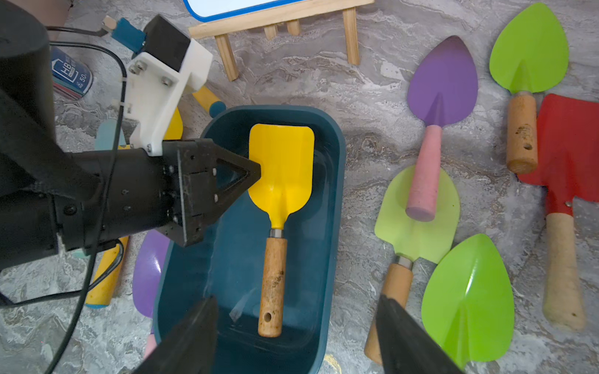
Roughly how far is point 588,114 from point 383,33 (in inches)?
9.13

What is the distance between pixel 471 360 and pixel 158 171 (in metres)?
0.298

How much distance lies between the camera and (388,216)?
26.9 cm

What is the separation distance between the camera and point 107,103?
424 millimetres

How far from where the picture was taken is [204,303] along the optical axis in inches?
3.54

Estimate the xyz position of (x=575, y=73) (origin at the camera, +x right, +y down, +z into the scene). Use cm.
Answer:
(30.3, -11.6, 26.7)

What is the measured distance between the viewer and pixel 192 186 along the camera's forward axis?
0.534ft

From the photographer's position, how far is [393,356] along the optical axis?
8.5 centimetres

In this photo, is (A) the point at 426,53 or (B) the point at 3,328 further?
(B) the point at 3,328

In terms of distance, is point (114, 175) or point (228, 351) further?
point (228, 351)

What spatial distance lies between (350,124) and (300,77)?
0.102 meters

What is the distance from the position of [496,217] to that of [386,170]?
11.3cm

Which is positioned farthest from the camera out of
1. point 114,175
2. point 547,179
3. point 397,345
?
point 547,179

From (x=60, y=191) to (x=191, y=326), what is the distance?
83 mm

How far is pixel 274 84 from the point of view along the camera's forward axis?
13.88 inches

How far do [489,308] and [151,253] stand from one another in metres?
0.366

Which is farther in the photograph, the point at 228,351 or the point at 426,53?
the point at 426,53

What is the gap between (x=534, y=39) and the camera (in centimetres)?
27.4

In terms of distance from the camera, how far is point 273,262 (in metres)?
0.245

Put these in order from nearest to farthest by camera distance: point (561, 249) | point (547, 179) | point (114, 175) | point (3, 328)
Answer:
point (114, 175) → point (561, 249) → point (547, 179) → point (3, 328)

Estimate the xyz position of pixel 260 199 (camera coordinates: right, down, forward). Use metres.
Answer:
(-0.042, 0.011, 0.264)

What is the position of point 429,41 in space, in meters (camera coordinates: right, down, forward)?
(0.169, -0.179, 0.314)

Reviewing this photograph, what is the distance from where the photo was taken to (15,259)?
5.00 inches
